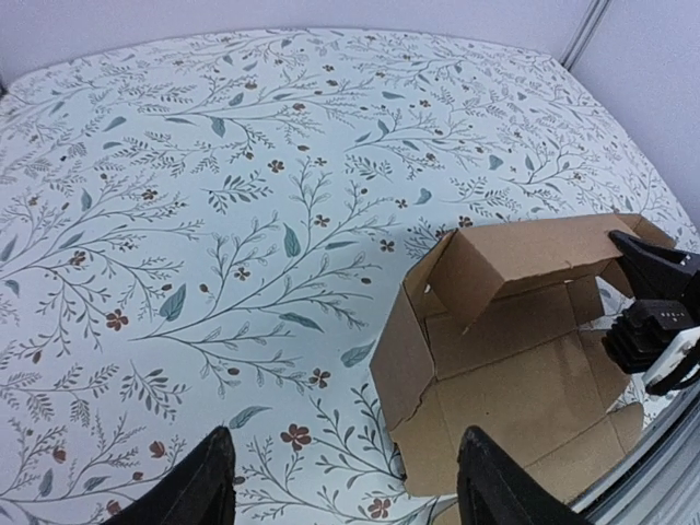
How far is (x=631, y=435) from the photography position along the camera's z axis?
26.0cm

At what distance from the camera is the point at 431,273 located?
0.729ft

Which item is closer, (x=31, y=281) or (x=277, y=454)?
(x=277, y=454)

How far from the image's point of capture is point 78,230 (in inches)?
11.13

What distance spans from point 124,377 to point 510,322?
0.981 feet

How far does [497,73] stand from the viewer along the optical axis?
0.574 metres

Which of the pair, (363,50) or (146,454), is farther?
(363,50)

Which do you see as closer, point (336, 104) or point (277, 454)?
point (277, 454)

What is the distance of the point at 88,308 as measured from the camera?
24.9 cm

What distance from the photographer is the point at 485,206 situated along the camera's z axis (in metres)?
0.382

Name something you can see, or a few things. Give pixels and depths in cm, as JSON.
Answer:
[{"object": "paper box", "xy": [514, 362], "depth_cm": 26.5}]

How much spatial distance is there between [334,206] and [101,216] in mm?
223

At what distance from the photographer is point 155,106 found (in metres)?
0.382

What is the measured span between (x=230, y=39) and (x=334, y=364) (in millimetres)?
496

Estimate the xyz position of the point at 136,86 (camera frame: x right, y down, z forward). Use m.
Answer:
(-0.275, -0.222, 0.399)

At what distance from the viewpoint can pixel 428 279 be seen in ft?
0.739

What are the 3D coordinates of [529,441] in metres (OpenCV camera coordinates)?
(0.143, 0.144, 0.243)

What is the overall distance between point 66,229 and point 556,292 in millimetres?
455
